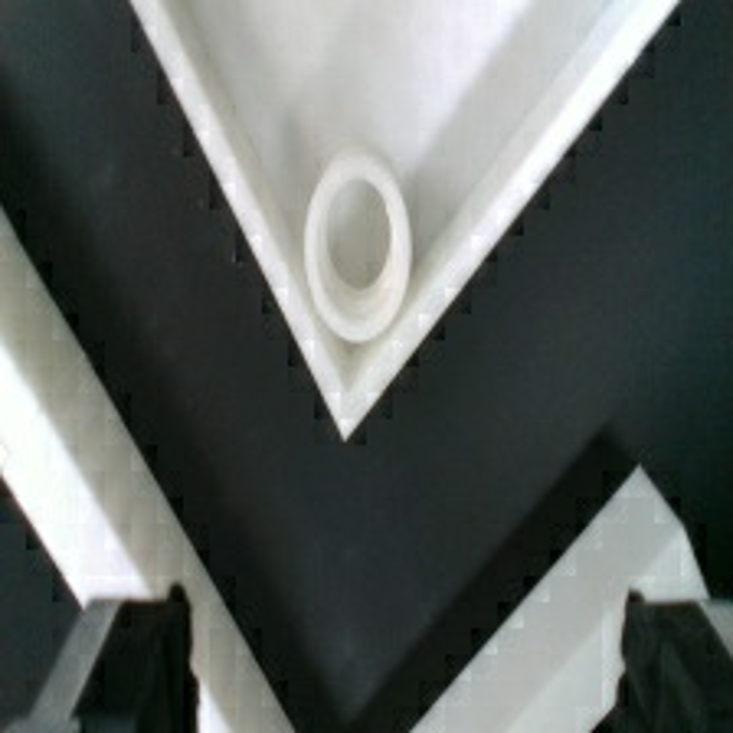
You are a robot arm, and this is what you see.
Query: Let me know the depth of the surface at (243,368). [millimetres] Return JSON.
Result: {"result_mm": 208}
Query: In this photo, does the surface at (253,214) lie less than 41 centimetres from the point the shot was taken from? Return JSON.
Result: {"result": true}
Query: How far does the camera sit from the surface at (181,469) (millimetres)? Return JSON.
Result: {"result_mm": 214}
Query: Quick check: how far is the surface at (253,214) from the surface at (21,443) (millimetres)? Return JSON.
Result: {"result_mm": 96}
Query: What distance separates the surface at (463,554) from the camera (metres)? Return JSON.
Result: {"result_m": 0.227}
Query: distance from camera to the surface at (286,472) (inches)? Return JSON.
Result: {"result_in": 8.5}
